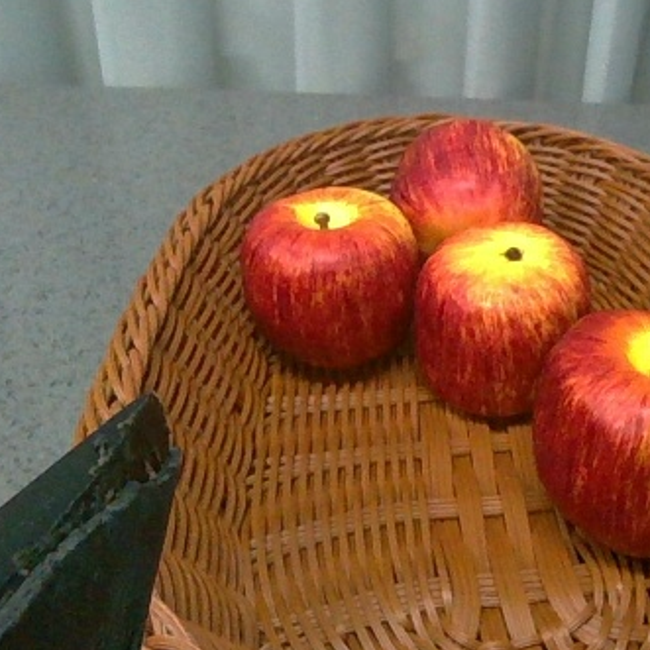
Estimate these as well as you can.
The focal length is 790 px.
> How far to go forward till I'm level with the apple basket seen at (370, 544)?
Around 0.090 metres to go.
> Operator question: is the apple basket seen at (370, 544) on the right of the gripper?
no
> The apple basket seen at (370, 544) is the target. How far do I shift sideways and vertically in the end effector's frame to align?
Go 0.022 metres to the left and 0.139 metres down.
